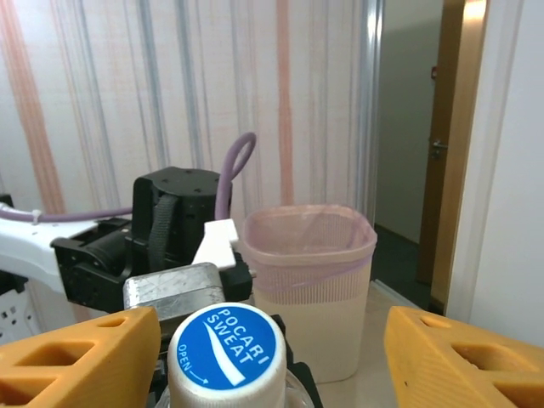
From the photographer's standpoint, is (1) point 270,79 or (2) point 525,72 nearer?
(2) point 525,72

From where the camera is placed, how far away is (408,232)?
9.664 feet

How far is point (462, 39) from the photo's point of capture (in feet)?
2.330

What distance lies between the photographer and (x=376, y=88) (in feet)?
2.880

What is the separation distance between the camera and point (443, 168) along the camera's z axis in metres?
2.030

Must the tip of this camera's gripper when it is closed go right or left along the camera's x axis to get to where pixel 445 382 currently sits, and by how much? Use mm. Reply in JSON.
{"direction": "right", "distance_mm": 33}

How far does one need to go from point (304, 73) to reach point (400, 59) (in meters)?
2.264

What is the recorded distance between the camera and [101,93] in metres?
0.653

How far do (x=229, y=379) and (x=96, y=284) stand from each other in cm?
22.6

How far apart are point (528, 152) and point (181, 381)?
2.540 ft

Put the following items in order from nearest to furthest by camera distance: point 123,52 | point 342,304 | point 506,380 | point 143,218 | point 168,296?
point 506,380 < point 168,296 < point 143,218 < point 342,304 < point 123,52

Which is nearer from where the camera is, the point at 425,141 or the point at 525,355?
the point at 525,355

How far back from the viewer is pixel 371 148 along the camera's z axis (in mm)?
927

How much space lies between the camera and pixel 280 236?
763 mm

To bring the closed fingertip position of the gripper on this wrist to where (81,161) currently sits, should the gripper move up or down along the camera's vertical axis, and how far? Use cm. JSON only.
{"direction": "up", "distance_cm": 11.6}

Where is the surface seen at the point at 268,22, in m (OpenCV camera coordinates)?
(-0.004, -0.403, 0.747)

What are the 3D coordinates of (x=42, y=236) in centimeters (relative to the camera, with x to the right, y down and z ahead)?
(-20.6, 3.1, 30.1)

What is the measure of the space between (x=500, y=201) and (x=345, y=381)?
49.7cm

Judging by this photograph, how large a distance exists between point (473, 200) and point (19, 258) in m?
0.834

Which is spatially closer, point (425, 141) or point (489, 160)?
point (489, 160)

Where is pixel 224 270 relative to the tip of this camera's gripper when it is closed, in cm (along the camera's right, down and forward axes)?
(-2.2, -0.1, 6.5)

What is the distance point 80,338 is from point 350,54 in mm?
911

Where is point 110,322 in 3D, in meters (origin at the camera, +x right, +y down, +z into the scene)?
(-0.039, 0.029, 0.081)

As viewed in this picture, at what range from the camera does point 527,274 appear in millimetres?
679

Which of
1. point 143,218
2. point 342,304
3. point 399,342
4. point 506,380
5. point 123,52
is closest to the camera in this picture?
point 506,380

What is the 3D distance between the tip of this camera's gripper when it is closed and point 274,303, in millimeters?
460

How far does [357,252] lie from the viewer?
1.816ft
